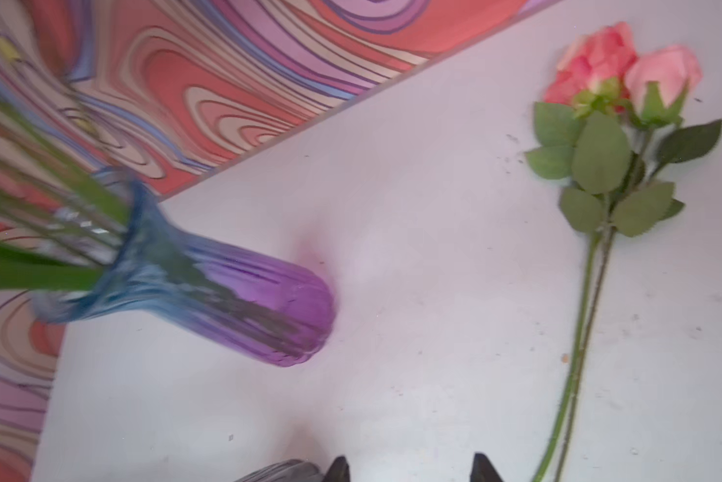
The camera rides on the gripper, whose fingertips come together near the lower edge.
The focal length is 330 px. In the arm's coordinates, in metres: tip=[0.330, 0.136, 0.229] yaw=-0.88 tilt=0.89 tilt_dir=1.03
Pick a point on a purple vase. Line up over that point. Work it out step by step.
Purple vase: at (252, 302)
Where the gripper would land: (497, 434)
Offset right in the picture ≈ -0.185 m
Offset up in the picture ≈ 0.105 m
Picture right, in the arm's axes = (cos(yaw), sin(yaw)) = (cos(-0.88), sin(-0.88)) = (0.637, -0.771)
Picture up, in the arm's axes = (-sin(yaw), cos(yaw)) = (0.771, 0.637)
Move = offset right · picture right + offset up · picture up = -0.185 · (0.637, -0.771) + 0.105 · (0.771, 0.637) = (-0.037, 0.210) m
Goal = tip + move = (0.330, 0.136) + (-0.037, 0.210) = (0.293, 0.346) m
Length of the move = √((-0.037)² + 0.210²) = 0.213 m
Already lined up (within 0.02 m)? 0.213 ≥ 0.02, so no
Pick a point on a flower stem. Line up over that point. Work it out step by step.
Flower stem: at (596, 236)
Where the gripper would land: (497, 434)
Offset right in the picture ≈ 0.105 m
Offset up in the picture ≈ 0.156 m
Picture right, in the arm's axes = (cos(yaw), sin(yaw)) = (cos(-0.88), sin(-0.88)) = (0.637, -0.771)
Picture up, in the arm's axes = (-sin(yaw), cos(yaw)) = (0.771, 0.637)
Move = offset right · picture right + offset up · picture up = 0.105 · (0.637, -0.771) + 0.156 · (0.771, 0.637) = (0.187, 0.018) m
Goal = tip + move = (0.330, 0.136) + (0.187, 0.018) = (0.517, 0.154) m
Length of the move = √(0.187² + 0.018²) = 0.188 m
Already lined up (within 0.02 m)? 0.188 ≥ 0.02, so no
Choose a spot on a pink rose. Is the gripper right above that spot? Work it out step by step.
Pink rose: at (600, 55)
Where the gripper would land: (497, 434)
Offset right in the picture ≈ 0.130 m
Offset up in the picture ≈ 0.300 m
Picture right, in the arm's axes = (cos(yaw), sin(yaw)) = (cos(-0.88), sin(-0.88)) = (0.637, -0.771)
Picture up, in the arm's axes = (-sin(yaw), cos(yaw)) = (0.771, 0.637)
Move = offset right · picture right + offset up · picture up = 0.130 · (0.637, -0.771) + 0.300 · (0.771, 0.637) = (0.314, 0.091) m
Goal = tip + move = (0.330, 0.136) + (0.314, 0.091) = (0.644, 0.227) m
Length of the move = √(0.314² + 0.091²) = 0.327 m
Lined up (within 0.02 m)? 0.327 ≥ 0.02, so no
